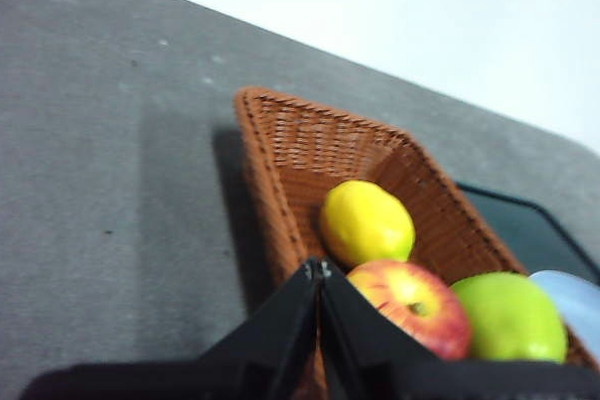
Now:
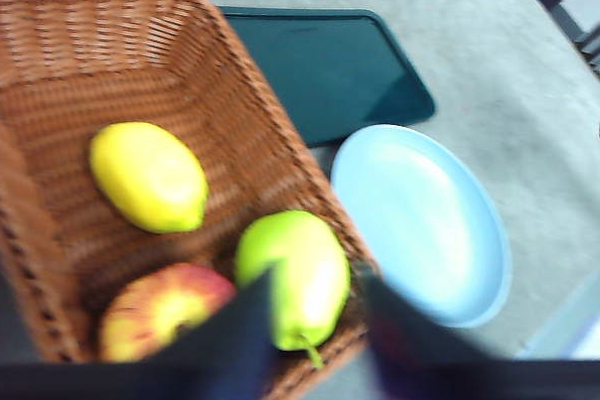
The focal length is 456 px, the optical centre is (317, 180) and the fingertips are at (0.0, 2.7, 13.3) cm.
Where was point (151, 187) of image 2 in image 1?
[375, 219]
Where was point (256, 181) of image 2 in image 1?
[447, 273]
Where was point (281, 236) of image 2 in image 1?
[495, 281]
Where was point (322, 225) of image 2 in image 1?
[535, 286]
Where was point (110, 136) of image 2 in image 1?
[345, 185]
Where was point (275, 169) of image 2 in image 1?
[469, 260]
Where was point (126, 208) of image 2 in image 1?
[348, 238]
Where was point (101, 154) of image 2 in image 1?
[337, 197]
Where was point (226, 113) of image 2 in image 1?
[421, 217]
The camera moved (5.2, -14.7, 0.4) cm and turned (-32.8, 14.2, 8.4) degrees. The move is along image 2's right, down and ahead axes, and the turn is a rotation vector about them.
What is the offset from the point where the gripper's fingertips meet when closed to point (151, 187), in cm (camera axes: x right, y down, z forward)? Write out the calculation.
Same point in image 1: (375, 219)
Lens distortion: small
Corrected for the turn = (375, 219) rotated by (32.8, -14.2, -8.4) degrees = (243, -63)
Parallax in y = -63 − 187 = -250 px
Pixels from centre = -63 − 180 = -243 px
Depth = (focal length × move down − pixels from centre × move ahead) / parallax = (456 × (-14.7) − (-243) × 0.4) / (-250) = (-6703.2 − (-97.2)) / (-250) = -6606 / (-250) = 26.4 cm
Right of the camera = (x − centre x) × depth / focal length = (151 − 317) × 26.4 / 456 = -9.6 cm
Down from the camera = (y − centre y) × depth / focal length = (187 − 180) × 26.4 / 456 = 0.4 cm
From the fingertips = (right, down, depth) − fingertips = (-9.6, 0.4, 26.4) − (0.0, 2.7, 13.3) = (-9.6, -2.3, 13.1) cm
Is that point where the fingertips would close? no
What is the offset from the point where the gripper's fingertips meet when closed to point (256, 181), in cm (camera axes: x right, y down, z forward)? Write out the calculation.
Same point in image 1: (447, 273)
Lens distortion: small
Corrected for the turn = (447, 273) rotated by (32.8, -14.2, -8.4) degrees = (324, -9)
Parallax in y = -9 − 181 = -190 px
Pixels from centre = -9 − 180 = -189 px
Depth = (focal length × move down − pixels from centre × move ahead) / parallax = (456 × (-14.7) − (-189) × 0.4) / (-190) = (-6703.2 − (-75.6)) / (-190) = -6627.6 / (-190) = 34.9 cm
Right of the camera = (x − centre x) × depth / focal length = (256 − 317) × 34.9 / 456 = -4.7 cm
Down from the camera = (y − centre y) × depth / focal length = (181 − 180) × 34.9 / 456 = 0.1 cm
From the fingertips = (right, down, depth) − fingertips = (-4.7, 0.1, 34.9) − (0.0, 2.7, 13.3) = (-4.7, -2.6, 21.6) cm
Is that point where the fingertips would close? no
